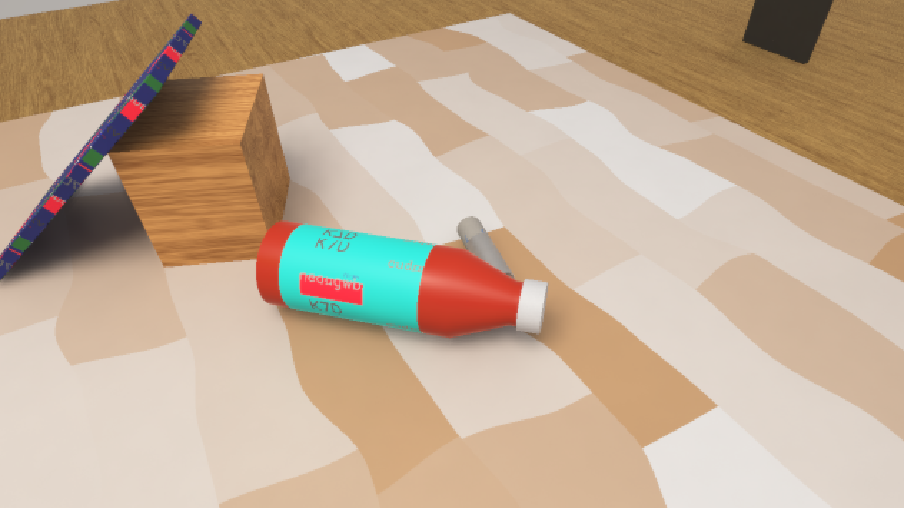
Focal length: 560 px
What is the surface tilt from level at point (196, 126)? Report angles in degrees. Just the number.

0

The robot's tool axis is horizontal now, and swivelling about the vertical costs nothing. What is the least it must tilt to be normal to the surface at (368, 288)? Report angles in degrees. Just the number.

32

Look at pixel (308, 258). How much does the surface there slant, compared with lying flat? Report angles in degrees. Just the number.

34

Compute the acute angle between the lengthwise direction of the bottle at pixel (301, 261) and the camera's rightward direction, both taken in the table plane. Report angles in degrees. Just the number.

16

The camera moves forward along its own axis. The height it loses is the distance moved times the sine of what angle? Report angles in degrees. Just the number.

39

